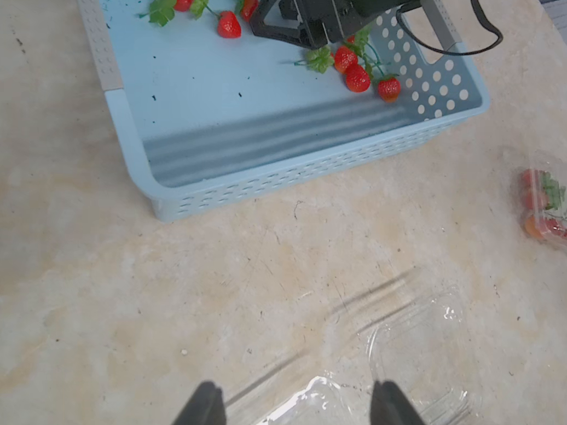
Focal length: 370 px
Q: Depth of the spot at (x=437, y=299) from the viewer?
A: Somewhere near 33.7 cm.
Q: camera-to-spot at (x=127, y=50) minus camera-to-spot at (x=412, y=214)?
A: -6.4 cm.
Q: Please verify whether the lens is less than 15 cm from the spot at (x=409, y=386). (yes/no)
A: No.
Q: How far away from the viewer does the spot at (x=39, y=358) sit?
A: It's 22.6 cm away.
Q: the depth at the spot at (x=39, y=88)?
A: It's roughly 26.0 cm from the lens.
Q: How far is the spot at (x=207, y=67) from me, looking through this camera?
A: The camera is 30.9 cm from the spot at (x=207, y=67).
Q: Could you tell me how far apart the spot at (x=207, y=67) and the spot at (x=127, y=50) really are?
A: Straight line: 6.4 cm.
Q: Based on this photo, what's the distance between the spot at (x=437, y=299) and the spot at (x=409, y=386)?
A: ~7.5 cm
